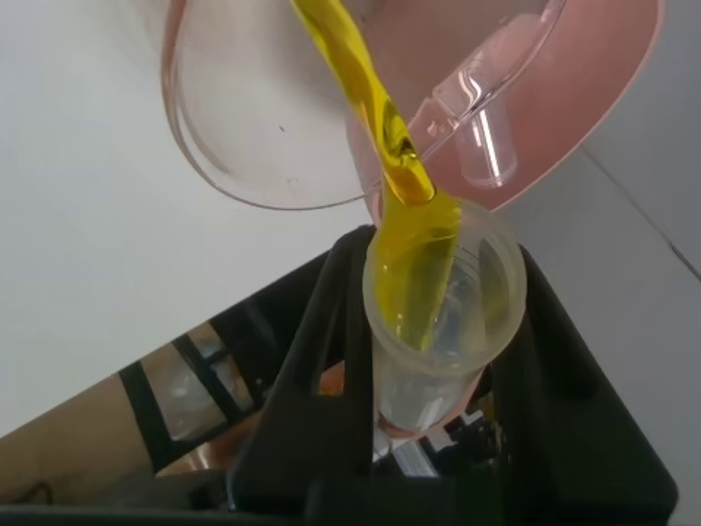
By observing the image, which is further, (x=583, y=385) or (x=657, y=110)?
(x=657, y=110)

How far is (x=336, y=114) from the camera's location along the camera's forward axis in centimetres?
25.7

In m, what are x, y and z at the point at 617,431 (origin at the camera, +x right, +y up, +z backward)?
(0.040, -0.025, -0.067)

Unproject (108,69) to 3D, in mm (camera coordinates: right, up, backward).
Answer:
(-85, 69, -175)

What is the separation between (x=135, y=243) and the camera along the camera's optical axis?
0.263m

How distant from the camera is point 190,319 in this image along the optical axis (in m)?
0.369

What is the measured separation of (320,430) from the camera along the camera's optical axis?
0.073 m

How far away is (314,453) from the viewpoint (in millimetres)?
69

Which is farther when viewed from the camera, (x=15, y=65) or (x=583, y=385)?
(x=15, y=65)

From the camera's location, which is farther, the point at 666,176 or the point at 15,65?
the point at 666,176

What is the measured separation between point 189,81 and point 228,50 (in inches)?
0.79

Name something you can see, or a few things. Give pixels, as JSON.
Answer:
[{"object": "tube", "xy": [438, 314]}, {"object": "beaker", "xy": [238, 176]}]

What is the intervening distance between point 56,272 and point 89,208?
49 millimetres

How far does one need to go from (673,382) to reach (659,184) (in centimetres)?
17.1

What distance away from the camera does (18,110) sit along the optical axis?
6.75 inches

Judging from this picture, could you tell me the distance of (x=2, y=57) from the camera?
15.5cm

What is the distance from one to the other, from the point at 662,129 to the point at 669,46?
59mm

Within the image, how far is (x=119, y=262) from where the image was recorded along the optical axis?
0.884 feet
